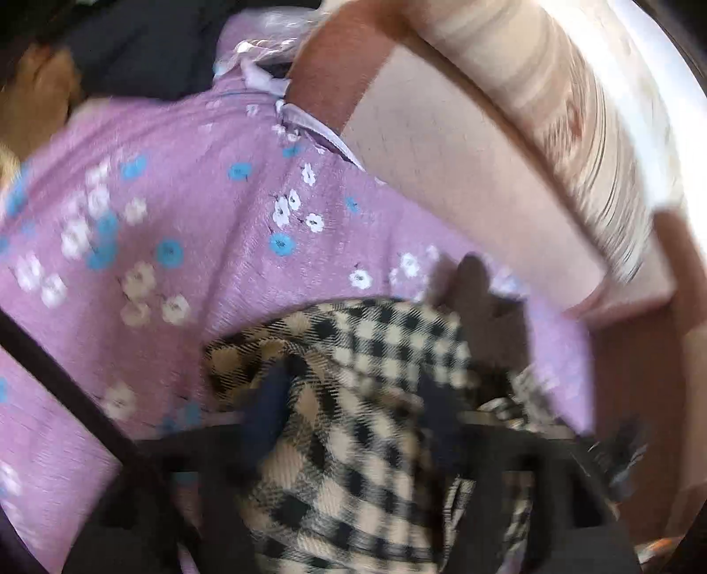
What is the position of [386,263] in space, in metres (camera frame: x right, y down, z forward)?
(0.032, -0.030, 0.251)

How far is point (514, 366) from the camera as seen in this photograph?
26.2 centimetres

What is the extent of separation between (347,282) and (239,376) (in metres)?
0.118

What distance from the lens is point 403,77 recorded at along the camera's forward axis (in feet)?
0.754

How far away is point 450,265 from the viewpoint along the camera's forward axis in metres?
0.303

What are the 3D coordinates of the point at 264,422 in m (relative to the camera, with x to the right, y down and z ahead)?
(-0.029, 0.042, 0.079)

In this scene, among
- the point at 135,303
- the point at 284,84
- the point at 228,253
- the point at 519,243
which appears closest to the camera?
the point at 135,303

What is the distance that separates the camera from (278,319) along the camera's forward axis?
6.94 inches

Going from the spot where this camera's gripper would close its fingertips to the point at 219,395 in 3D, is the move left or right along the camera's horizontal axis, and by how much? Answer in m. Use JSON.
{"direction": "left", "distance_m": 0.077}

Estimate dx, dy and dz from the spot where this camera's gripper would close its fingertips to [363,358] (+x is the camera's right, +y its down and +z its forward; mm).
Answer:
(9, 11, 63)

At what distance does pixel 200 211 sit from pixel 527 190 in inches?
15.97

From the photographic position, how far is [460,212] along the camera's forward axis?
14.26 inches

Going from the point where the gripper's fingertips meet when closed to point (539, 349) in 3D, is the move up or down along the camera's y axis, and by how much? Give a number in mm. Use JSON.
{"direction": "down", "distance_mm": 53}

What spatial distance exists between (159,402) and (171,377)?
0.018 metres

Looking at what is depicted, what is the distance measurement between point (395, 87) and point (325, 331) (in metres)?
0.276

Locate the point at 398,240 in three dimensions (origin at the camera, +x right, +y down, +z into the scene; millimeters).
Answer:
(48, -57, 273)

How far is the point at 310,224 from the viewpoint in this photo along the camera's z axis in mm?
226

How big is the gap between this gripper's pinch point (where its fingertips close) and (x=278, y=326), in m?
0.062

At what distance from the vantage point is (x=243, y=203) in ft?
0.644

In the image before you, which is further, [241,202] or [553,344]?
[553,344]

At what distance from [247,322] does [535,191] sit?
0.407 meters

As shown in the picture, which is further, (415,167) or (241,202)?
(415,167)

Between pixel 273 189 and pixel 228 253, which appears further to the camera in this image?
pixel 273 189

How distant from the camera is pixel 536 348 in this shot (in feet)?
1.158

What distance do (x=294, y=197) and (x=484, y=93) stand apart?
0.261 metres

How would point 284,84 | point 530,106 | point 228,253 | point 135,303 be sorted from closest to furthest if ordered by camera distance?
point 135,303 → point 228,253 → point 530,106 → point 284,84

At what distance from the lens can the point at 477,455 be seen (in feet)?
0.204
